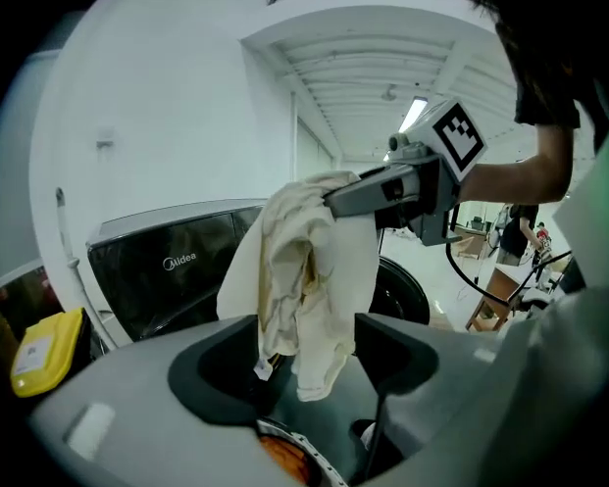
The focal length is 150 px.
farther from camera (point (269, 152) vs point (316, 115)) ... Point (316, 115)
depth offset point (395, 118) relative to point (252, 221) ... 5.8 feet
distance from point (316, 115) to point (269, 152) ... 5.6 feet
point (252, 221) ↔ point (325, 200) distance ... 0.6 feet
farther from camera (point (202, 152) vs point (305, 151)) ... Point (305, 151)
distance from point (395, 118) to point (202, 152) ... 10.8 feet
point (325, 200) distance from viewpoint ... 0.5 feet
